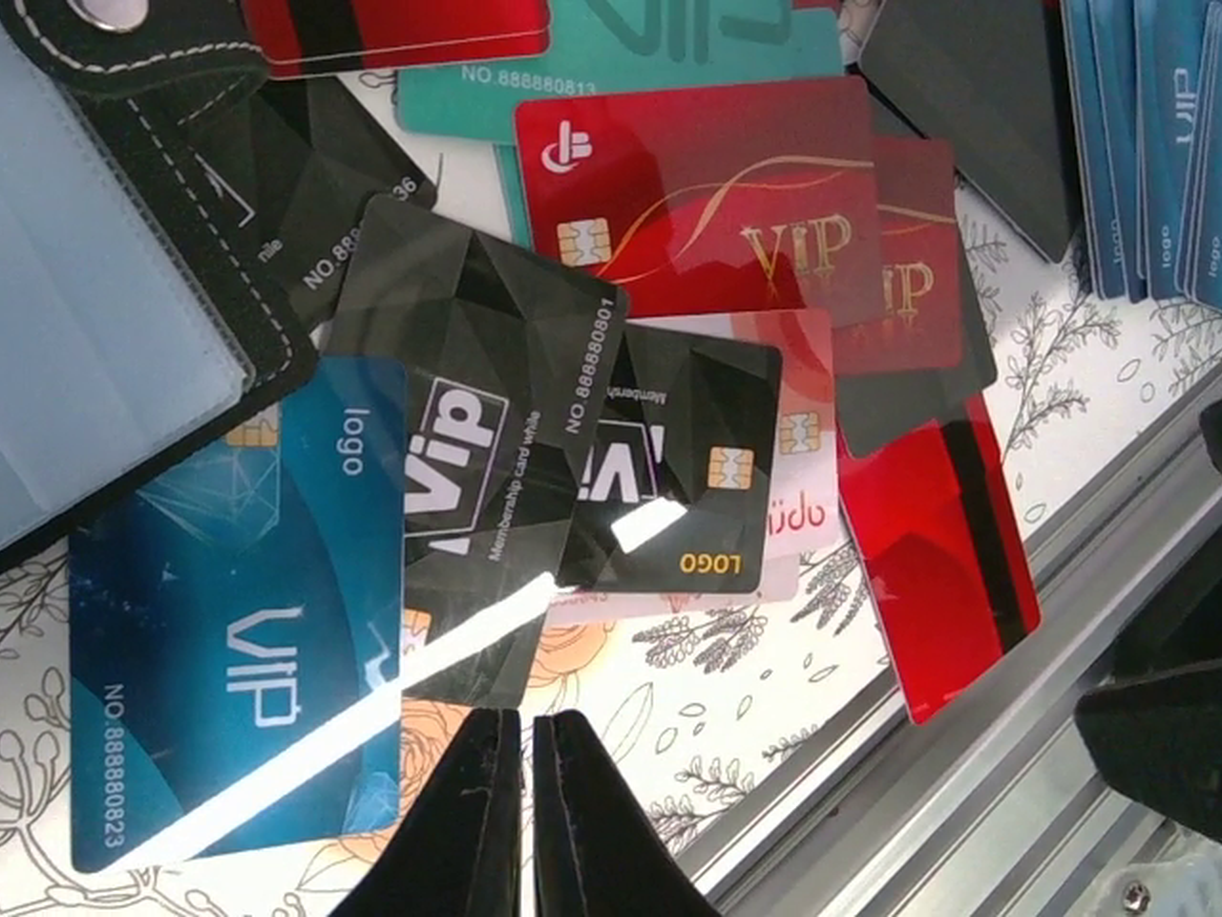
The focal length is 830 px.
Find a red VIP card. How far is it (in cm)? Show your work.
Position in the image: (699, 190)
Endpoints: (691, 90), (708, 311)
Span in the image = √((708 − 691)² + (311 − 90)²) = 222 px
True span ≈ 4.5 cm
Distance = focal length × true span / span in the image = 830 × 4.5 / 222 = 16.8 cm
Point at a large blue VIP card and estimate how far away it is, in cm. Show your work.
Position in the image: (233, 572)
Endpoints: (149, 483), (312, 728)
Span in the image = √((312 − 149)² + (728 − 483)²) = 294 px
True span ≈ 5.0 cm
Distance = focal length × true span / span in the image = 830 × 5.0 / 294 = 14.1 cm
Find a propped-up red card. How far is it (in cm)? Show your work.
Position in the image: (902, 342)
Endpoints: (898, 138), (898, 369)
Span in the image = 369 − 138 = 231 px
True span ≈ 5.4 cm
Distance = focal length × true span / span in the image = 830 × 5.4 / 231 = 19.4 cm
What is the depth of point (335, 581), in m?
0.144
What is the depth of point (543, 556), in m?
0.160
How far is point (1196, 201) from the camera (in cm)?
23.8
